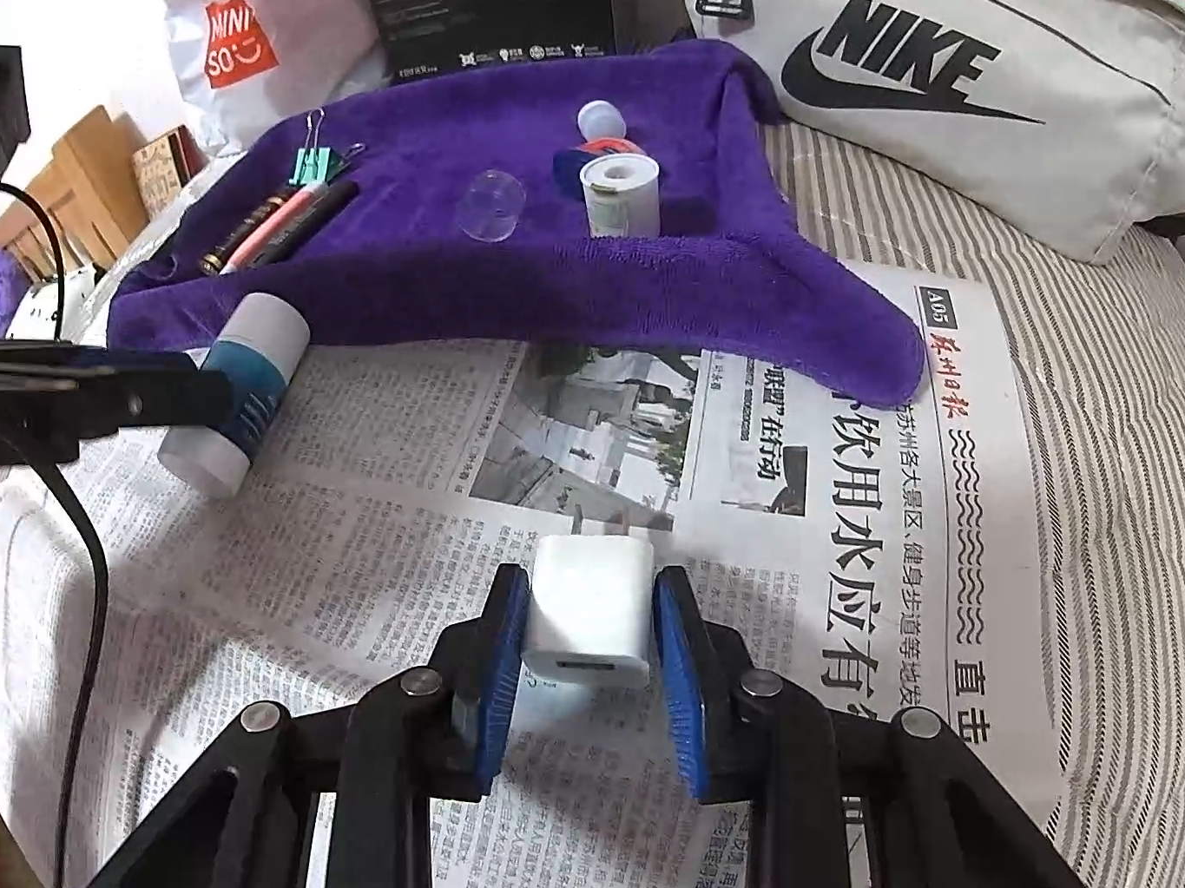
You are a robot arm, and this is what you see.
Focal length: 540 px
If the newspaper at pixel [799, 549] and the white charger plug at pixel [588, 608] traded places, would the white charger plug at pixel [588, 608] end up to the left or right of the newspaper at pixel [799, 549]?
right
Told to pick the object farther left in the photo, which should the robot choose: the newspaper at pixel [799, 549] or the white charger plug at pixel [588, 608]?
the white charger plug
